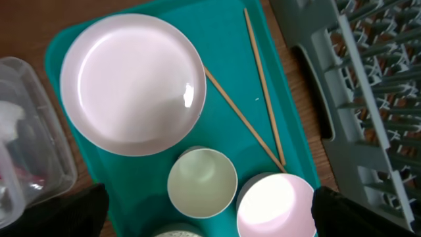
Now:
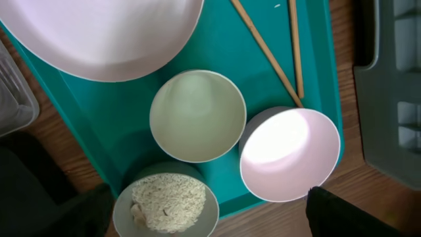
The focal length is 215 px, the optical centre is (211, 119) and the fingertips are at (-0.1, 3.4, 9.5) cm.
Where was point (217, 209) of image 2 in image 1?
out of view
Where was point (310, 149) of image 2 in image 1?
[298, 210]
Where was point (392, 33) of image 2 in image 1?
[338, 117]
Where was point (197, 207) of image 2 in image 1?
out of view
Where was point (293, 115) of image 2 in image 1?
[278, 179]
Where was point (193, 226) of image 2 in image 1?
out of view
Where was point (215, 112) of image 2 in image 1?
[215, 179]
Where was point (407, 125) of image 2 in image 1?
[369, 185]
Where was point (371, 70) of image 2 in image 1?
[333, 141]
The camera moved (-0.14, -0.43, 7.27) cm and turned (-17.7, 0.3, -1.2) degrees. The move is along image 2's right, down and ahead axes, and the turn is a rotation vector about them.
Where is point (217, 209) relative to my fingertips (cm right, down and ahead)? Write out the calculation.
Match in image 1: out of view, so can't triangulate
Depth: about 25.5 cm
Right of the camera = (x - centre x) * depth / focal length = (217 - 211) * 25.5 / 215 = 0.7 cm
Down from the camera = (y - centre y) * depth / focal length = (209 - 119) * 25.5 / 215 = 10.7 cm
Offset = (right, down, depth) - fingertips = (0.7, 10.7, 25.5) - (-0.1, 3.4, 9.5) = (0.8, 7.3, 16.0) cm
Would closing now pinch that exact spot? no
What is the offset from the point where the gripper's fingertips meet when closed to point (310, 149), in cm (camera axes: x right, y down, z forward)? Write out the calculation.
Match in image 1: (298, 210)
Lens distortion: small
Corrected for the turn = (298, 210) rotated by (17.7, -0.3, 1.2) degrees = (289, 140)
Parallax in x = 289 - 310 = -21 px
Pixels from centre = 289 - 211 = 78 px
Depth = (focal length * move right - pixels from centre * move ahead) / parallax = (215 * (-0.14) - 78 * 7.27) / (-21) = (-30.1 - 567.06) / (-21) = -597.16 / (-21) = 28.4 cm
Right of the camera: about 13.3 cm
Down from the camera: about 4.1 cm
Offset = (right, down, depth) - fingertips = (13.3, 4.1, 28.4) - (-0.1, 3.4, 9.5) = (13.4, 0.7, 18.9) cm
Would closing now pinch that exact spot? no
